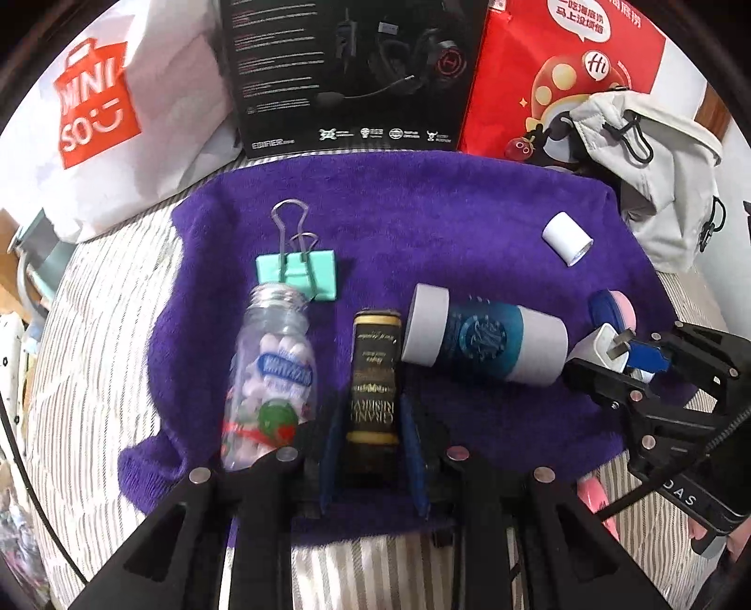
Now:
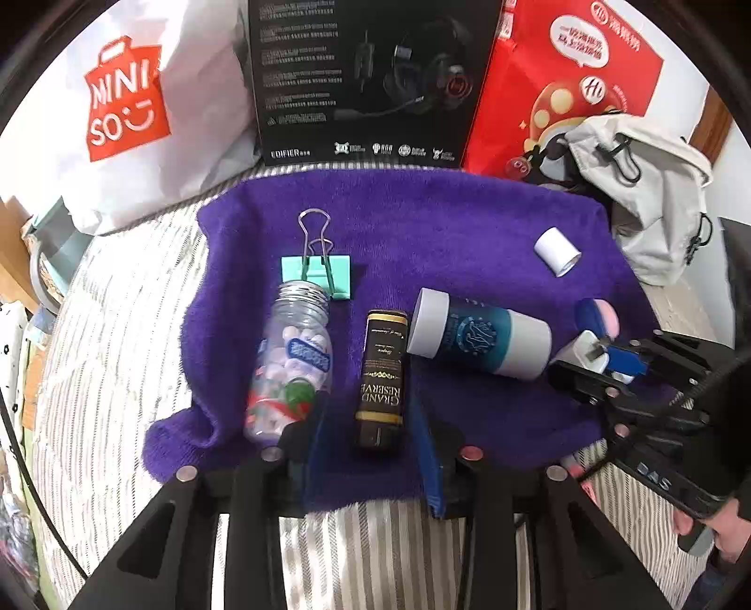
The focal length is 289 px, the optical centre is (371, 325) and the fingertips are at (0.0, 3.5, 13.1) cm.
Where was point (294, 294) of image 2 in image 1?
[267, 299]
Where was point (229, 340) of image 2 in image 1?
[199, 355]
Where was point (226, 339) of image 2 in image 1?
[195, 355]
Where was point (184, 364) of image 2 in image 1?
[150, 384]
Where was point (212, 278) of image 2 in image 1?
[181, 285]
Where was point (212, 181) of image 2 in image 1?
[191, 178]
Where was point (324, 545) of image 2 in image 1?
[314, 575]
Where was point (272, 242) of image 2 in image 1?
[248, 240]
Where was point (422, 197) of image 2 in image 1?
[416, 183]
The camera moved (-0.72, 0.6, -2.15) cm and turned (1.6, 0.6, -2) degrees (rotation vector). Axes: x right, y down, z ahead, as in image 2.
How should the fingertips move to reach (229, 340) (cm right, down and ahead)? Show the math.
Match in image 1: (199, 355)
Lens distortion: too large to triangulate
Depth by eye ≈ 13.3 cm
Right of the camera ≈ -7.2 cm
Down from the camera ≈ 0.7 cm
Offset = (right, down, depth) − fingertips = (-7.2, 0.7, 13.3) − (0.0, 3.5, 13.1) = (-7.2, -2.8, 0.2) cm
Would the fingertips close on that exact spot? no
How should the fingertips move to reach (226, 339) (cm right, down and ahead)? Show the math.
Match in image 1: (195, 355)
Lens distortion: too large to triangulate
Depth by eye ≈ 13.2 cm
Right of the camera ≈ -7.3 cm
Down from the camera ≈ 0.7 cm
Offset = (right, down, depth) − fingertips = (-7.3, 0.7, 13.2) − (0.0, 3.5, 13.1) = (-7.3, -2.8, 0.1) cm
Would the fingertips close on that exact spot? no
